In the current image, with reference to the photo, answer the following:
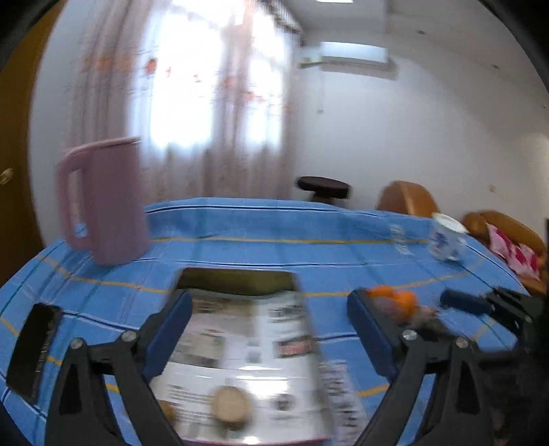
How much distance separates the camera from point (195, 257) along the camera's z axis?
1.133 ft

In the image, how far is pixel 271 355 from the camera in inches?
7.48

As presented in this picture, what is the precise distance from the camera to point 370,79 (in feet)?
5.849

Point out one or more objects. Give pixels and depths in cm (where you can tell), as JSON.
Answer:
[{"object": "dark stool", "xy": [324, 186], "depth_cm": 201.7}, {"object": "open cardboard box", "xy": [240, 342], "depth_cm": 20.3}, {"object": "white mug", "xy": [445, 237], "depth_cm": 37.5}, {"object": "pink pitcher", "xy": [103, 199], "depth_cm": 25.1}, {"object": "curtained window", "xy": [212, 79]}]

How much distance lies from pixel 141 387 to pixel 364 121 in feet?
8.910

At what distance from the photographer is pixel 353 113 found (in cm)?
206.0

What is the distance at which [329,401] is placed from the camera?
0.142 metres

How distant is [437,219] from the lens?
404mm

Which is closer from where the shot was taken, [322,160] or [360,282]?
[360,282]

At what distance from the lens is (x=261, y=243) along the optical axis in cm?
40.4

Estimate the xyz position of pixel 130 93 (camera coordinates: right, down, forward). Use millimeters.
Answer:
(-641, -657, 648)

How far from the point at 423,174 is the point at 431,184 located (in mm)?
167

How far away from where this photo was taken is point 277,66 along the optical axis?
1.632 m

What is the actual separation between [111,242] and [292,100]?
245.2 cm

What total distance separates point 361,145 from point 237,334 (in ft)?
8.418

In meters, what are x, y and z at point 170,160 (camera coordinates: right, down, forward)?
(-0.567, -0.434, 1.068)

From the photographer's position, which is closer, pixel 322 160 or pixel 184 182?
pixel 184 182

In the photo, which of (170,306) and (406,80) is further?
(406,80)
